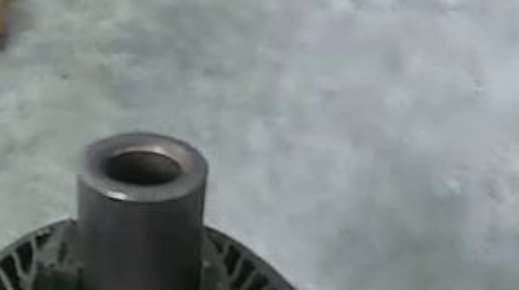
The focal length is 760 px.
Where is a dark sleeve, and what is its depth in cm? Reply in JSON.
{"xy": [140, 237], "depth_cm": 10.6}
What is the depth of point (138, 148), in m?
0.116
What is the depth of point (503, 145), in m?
0.227
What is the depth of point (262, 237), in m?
0.227
